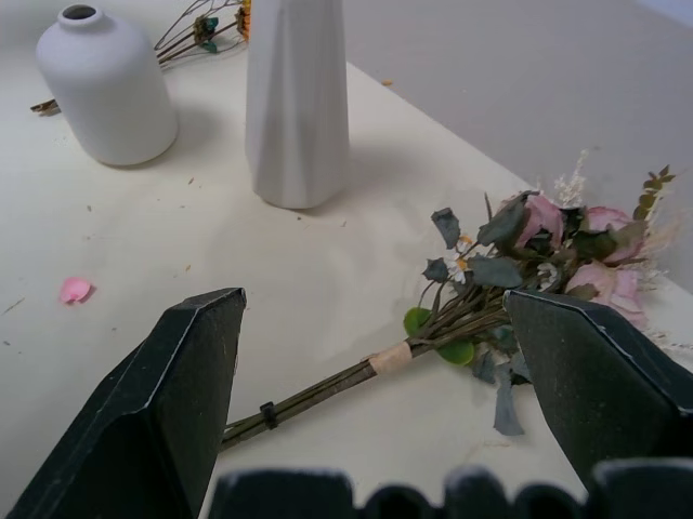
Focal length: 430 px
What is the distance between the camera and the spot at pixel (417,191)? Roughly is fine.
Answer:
About 336 millimetres
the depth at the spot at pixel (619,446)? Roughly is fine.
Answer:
About 66 millimetres
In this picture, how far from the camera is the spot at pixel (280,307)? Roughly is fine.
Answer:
About 264 millimetres
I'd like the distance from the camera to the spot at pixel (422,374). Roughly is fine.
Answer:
About 247 millimetres
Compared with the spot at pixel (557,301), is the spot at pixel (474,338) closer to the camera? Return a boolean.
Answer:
False
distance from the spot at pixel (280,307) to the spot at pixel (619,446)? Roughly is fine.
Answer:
About 213 millimetres
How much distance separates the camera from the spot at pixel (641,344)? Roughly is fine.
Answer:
About 68 millimetres
